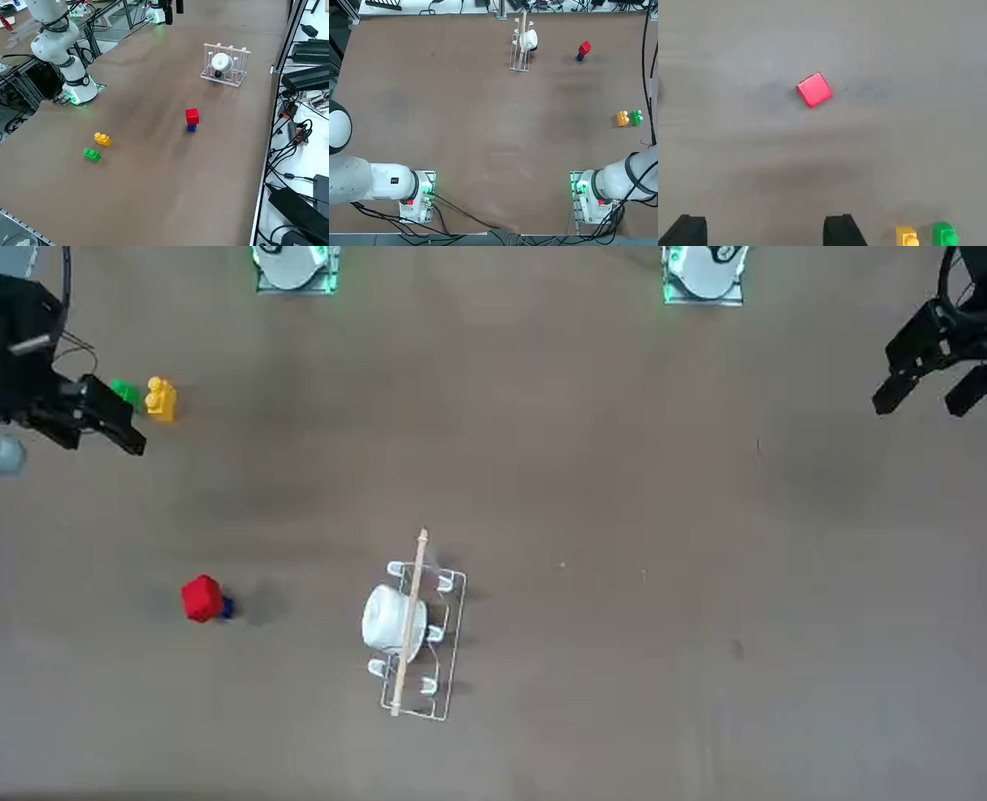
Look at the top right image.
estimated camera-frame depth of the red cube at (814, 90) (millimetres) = 492
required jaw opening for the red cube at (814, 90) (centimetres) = 5.3
